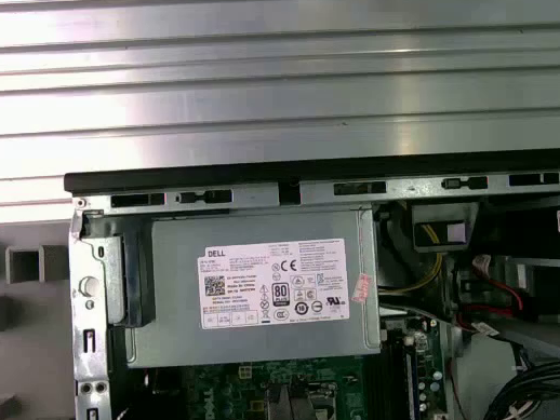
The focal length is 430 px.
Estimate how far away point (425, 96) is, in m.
0.27
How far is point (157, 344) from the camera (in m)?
0.23
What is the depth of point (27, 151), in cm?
25.5
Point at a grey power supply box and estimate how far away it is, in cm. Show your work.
Pixel: (257, 286)
Edge pixels: (154, 292), (374, 278)
Size in the image = √((374 - 154)² + (292 - 278)²) = 220 px
Real size ≈ 11.7 cm
Distance = focal length · real size / size in the image = 430 · 11.7 / 220 = 22.9 cm
